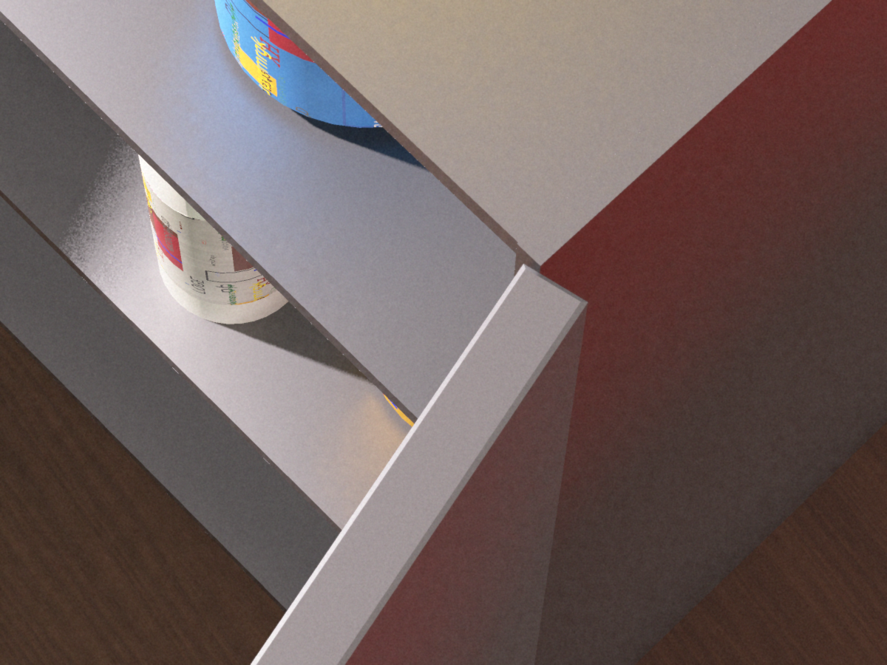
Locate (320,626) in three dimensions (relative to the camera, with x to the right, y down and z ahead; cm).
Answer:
(-2.2, 5.2, 60.0)

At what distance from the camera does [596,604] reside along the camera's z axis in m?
0.940

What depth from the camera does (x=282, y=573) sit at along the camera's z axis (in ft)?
3.543

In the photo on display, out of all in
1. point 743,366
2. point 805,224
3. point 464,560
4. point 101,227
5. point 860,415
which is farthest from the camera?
point 860,415

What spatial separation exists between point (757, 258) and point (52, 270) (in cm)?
40.3

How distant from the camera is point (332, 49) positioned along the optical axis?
63.9cm

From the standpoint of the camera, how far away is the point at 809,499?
1.097m

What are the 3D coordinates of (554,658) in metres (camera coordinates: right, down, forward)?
(0.031, 0.092, 0.952)

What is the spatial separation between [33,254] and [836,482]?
0.897 ft

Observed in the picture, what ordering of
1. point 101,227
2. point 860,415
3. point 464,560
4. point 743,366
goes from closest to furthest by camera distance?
point 464,560 → point 743,366 → point 101,227 → point 860,415

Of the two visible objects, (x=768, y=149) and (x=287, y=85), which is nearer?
(x=768, y=149)

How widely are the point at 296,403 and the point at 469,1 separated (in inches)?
12.19

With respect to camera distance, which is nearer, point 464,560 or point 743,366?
point 464,560

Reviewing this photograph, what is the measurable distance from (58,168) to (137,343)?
153 millimetres

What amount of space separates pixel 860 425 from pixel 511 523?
0.397 metres

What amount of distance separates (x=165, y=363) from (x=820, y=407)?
0.767 ft

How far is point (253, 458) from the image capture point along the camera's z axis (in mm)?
1093

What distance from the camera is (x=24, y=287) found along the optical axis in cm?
111.3

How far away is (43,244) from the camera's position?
1118mm

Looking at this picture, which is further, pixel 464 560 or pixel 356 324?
pixel 356 324

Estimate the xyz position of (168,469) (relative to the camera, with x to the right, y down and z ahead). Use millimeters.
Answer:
(-89, 44, 1092)

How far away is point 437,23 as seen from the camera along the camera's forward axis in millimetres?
641

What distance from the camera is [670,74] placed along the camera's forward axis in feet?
2.094
